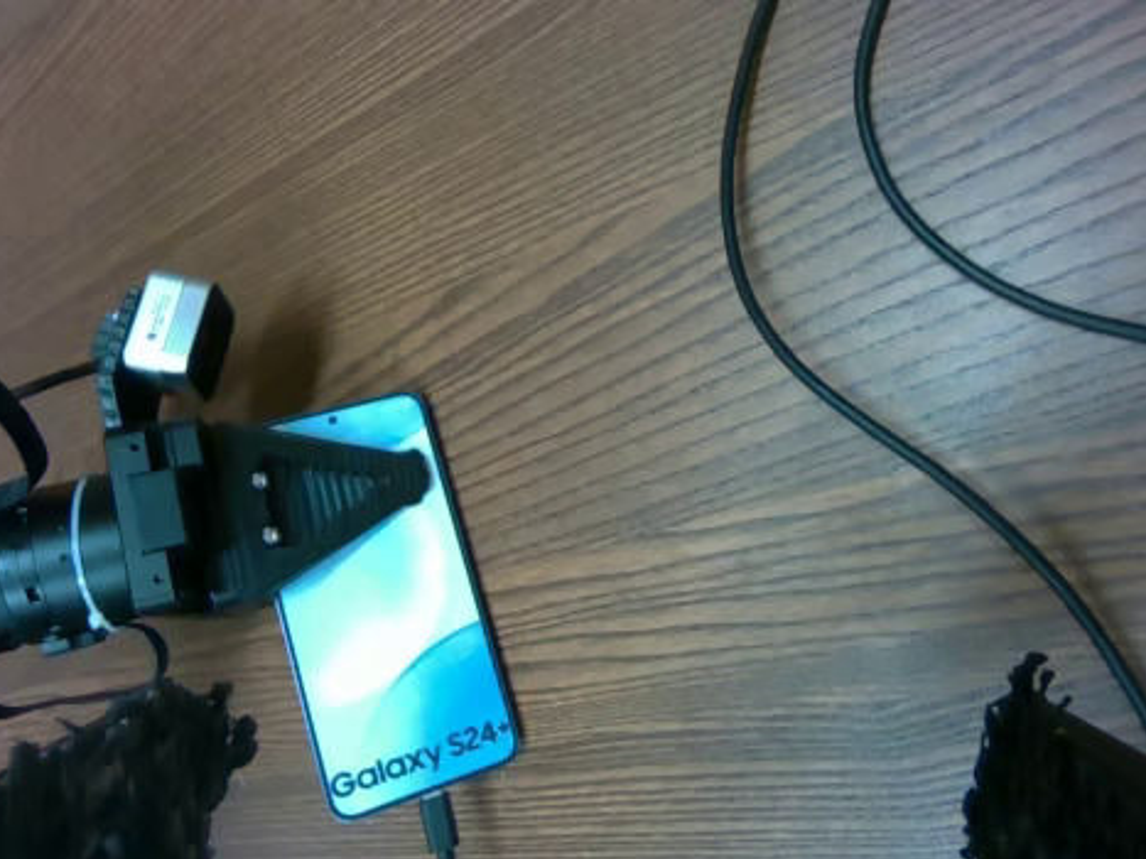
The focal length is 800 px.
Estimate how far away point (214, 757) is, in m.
0.092
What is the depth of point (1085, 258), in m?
0.239
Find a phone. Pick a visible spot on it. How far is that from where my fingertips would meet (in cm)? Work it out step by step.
Where the fingertips would meet: at (607, 730), depth ≈ 9.5 cm
Phone: at (411, 725), depth ≈ 31.5 cm
Forward = object depth - fingertip depth = 31.5 - 9.5 = 22.0 cm
Right of the fingertips ≈ -7.8 cm
Down from the fingertips ≈ 7.9 cm
Distance = sqrt(forward^2 + right^2 + down^2) = sqrt(22.0^2 + (-7.8)^2 + 7.9^2) = 24.6 cm
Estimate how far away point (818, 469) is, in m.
0.274
